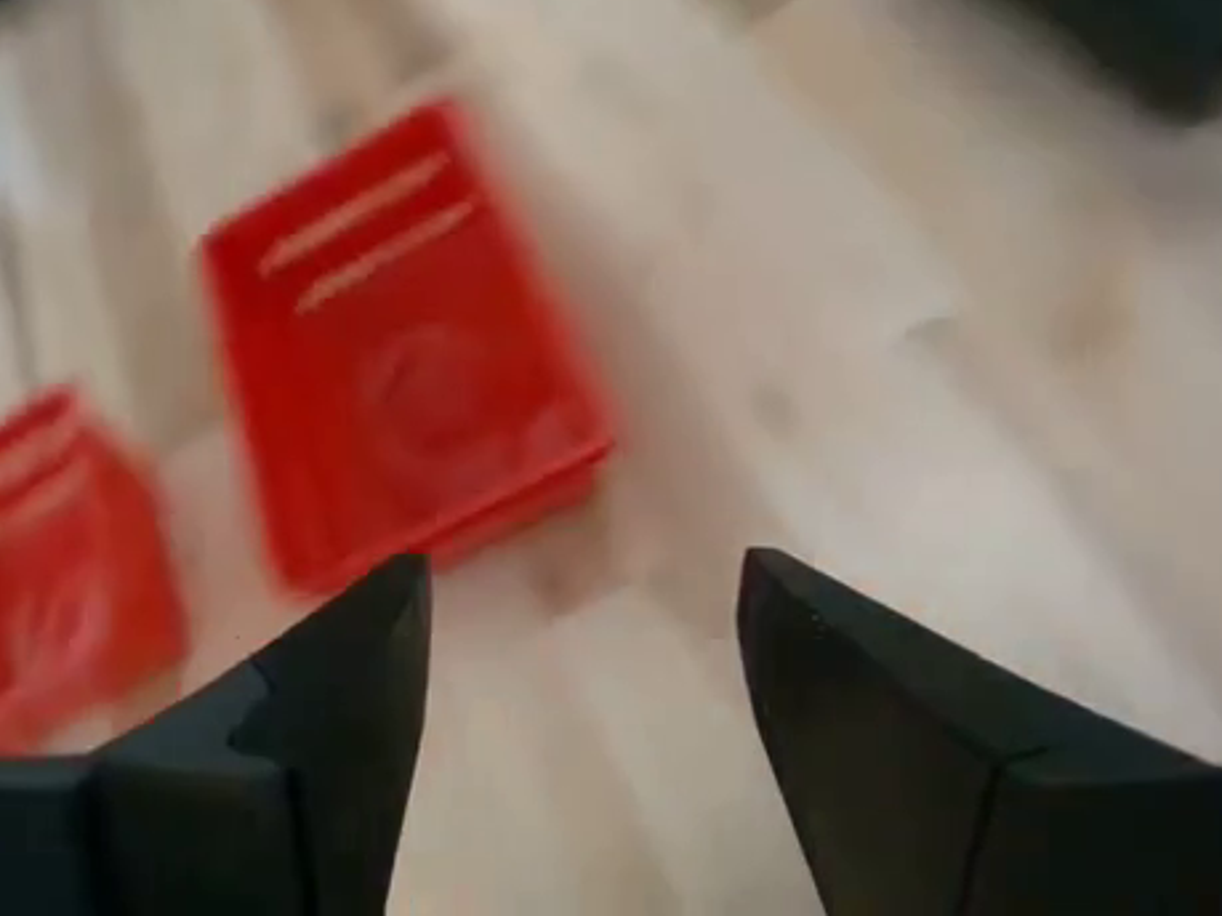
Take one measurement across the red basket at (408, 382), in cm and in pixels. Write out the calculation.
Actual size ≈ 12.1 cm
Edge pixels: (244, 420), (540, 286)
Size in pixels = √((540 - 244)² + (420 - 286)²) = 325 px
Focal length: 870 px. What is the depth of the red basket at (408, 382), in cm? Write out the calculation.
Distance = focal length · actual size / size in pixels = 870 · 12.1 / 325 = 32.4 cm
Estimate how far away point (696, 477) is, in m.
0.293
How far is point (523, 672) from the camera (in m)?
0.290
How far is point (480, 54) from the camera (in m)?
0.397
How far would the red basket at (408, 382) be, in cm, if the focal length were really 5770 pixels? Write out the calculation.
Distance = focal length · actual size / size in pixels = 5770 · 12.1 / 325 = 214.8 cm
